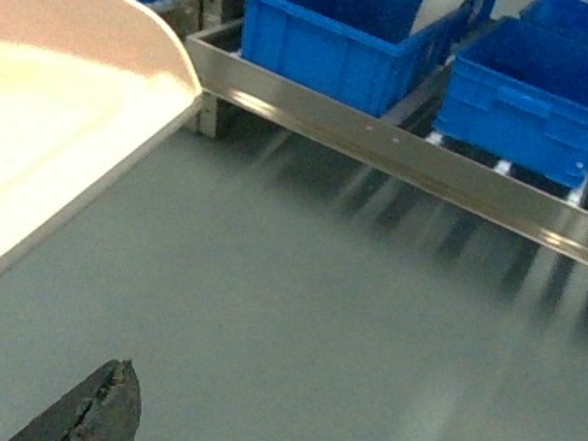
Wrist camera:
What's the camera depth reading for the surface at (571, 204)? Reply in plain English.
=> 1.20 m from the camera.
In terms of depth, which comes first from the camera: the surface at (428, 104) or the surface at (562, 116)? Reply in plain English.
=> The surface at (562, 116), by the look of it.
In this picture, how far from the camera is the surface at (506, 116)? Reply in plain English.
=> Maybe 1.30 m.
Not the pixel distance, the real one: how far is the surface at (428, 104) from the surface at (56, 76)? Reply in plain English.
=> Best guess: 1.27 m.
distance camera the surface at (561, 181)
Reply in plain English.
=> Roughly 1.30 m from the viewpoint.
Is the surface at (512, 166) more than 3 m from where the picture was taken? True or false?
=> False
